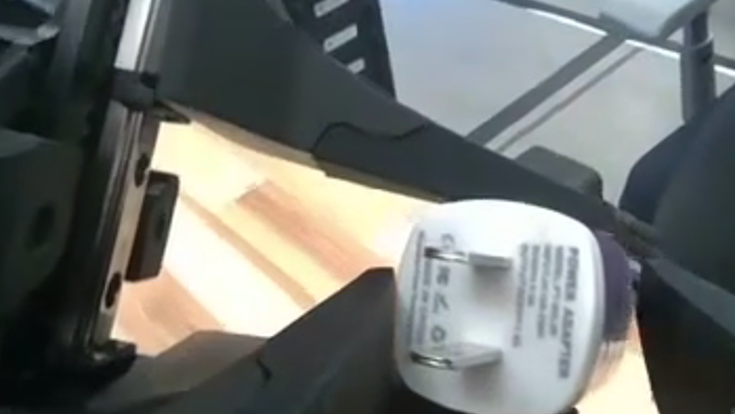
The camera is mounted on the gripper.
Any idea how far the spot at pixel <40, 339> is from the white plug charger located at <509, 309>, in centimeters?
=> roughly 7.3 centimeters
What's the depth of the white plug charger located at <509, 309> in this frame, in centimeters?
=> Looks like 9.0 centimeters.
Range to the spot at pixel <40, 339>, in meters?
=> It's 0.114 meters away.
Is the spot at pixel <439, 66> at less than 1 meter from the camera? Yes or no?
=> no
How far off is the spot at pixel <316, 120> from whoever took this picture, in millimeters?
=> Maybe 105 millimeters.
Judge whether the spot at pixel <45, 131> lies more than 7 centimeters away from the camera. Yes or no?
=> yes
